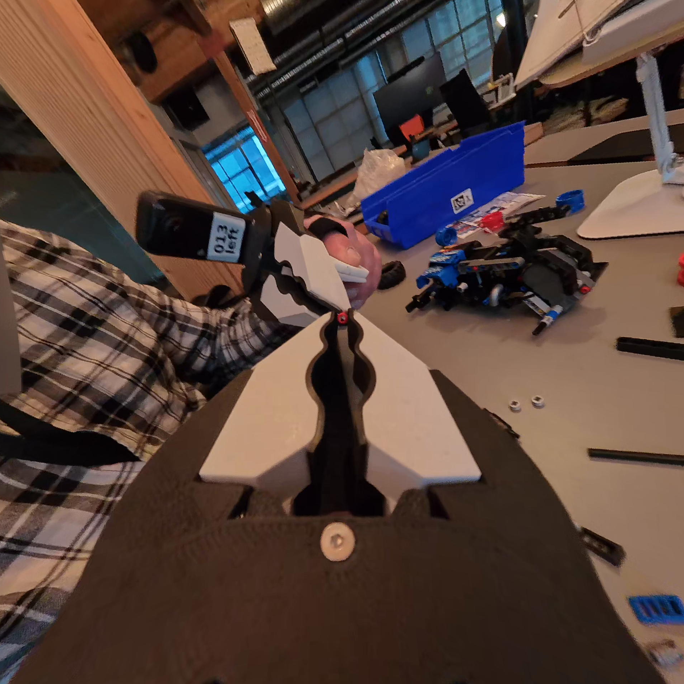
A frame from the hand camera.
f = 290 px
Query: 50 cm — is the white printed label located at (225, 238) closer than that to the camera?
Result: Yes.
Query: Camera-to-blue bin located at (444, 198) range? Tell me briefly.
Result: 55.1 cm or so.
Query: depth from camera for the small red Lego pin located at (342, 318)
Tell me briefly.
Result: Looks like 13.6 cm.
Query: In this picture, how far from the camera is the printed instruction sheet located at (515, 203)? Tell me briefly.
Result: Roughly 50.8 cm from the viewpoint.
